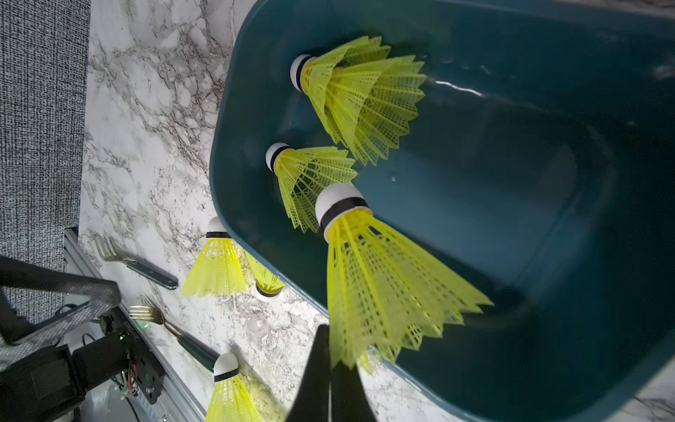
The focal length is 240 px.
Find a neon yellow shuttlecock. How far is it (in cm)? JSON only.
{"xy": [364, 93], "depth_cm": 13.1}
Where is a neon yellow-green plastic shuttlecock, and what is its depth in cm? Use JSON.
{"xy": [230, 406], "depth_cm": 25.6}
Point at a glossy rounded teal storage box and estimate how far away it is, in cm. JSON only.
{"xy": [526, 180], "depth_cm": 14.3}
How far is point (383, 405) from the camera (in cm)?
20.3
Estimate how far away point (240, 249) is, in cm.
27.3
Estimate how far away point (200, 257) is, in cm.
24.4
